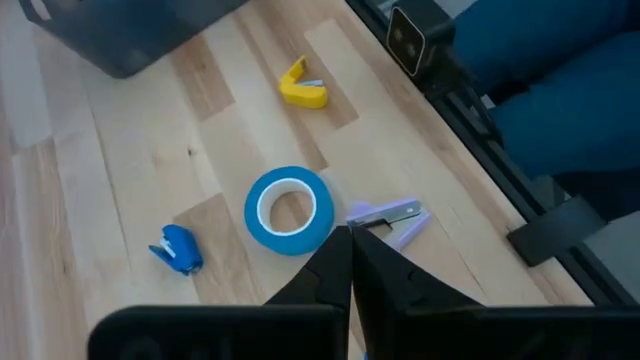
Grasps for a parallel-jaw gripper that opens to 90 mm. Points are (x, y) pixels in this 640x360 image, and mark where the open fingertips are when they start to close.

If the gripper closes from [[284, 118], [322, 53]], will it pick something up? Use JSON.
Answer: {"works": true}

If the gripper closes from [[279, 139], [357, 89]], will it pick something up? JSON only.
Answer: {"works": false, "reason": "slips"}

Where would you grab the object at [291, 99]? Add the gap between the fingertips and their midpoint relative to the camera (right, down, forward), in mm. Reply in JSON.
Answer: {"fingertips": [[275, 87], [337, 100]], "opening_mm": 59, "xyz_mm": [-14, -78, 285]}

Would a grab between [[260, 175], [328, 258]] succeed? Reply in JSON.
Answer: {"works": true}

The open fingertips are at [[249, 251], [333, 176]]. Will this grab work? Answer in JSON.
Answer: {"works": true}

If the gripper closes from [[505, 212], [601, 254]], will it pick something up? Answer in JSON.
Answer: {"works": false, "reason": "slips"}

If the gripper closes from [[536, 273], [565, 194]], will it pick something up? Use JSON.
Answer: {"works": false, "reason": "slips"}

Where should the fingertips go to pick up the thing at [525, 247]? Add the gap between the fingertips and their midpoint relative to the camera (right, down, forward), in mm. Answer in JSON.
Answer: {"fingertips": [[526, 204], [585, 264]], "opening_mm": 50, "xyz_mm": [158, 34, 218]}

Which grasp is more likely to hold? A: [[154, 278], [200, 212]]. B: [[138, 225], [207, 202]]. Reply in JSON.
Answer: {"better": "A", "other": "misses"}

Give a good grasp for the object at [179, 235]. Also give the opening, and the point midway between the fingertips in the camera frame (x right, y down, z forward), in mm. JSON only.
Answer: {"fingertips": [[164, 277], [205, 223]], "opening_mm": 49, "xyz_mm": [-106, 52, 250]}

